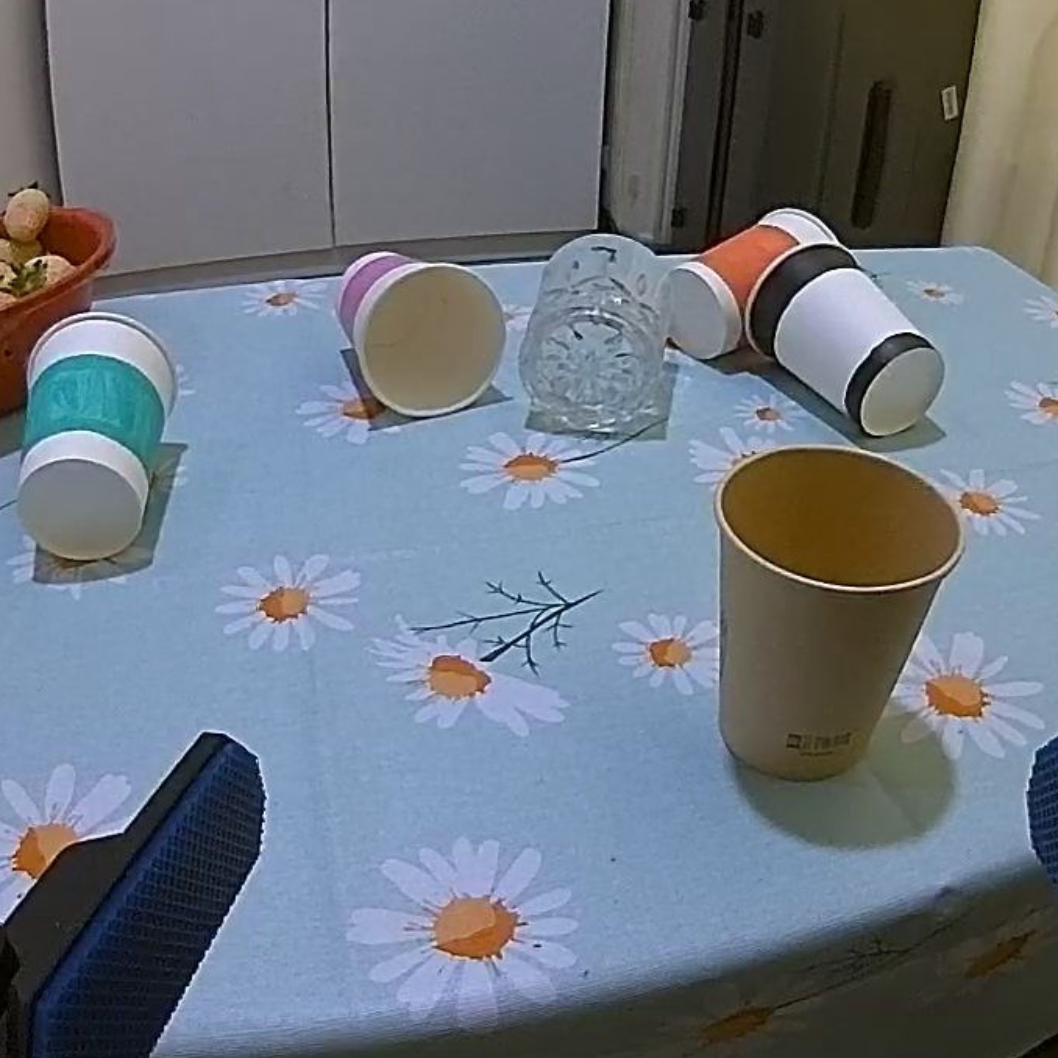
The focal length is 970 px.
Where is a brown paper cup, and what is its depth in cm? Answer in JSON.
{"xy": [830, 603], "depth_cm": 24.1}
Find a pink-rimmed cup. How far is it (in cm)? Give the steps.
Pixel: (420, 334)
Endpoints: (402, 417), (430, 262)
Span in the image = sqrt((430 - 402)**2 + (417 - 262)**2) = 158 px
Actual span ~ 7.6 cm
Depth = focal length * actual span / span in the image = 970 * 7.6 / 158 = 46.7 cm
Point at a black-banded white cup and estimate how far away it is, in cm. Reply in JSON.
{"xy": [849, 339], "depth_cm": 46.4}
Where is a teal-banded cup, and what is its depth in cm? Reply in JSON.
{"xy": [94, 433], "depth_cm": 33.2}
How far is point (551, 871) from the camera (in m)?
0.26
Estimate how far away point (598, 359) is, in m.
0.45
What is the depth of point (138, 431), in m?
0.35
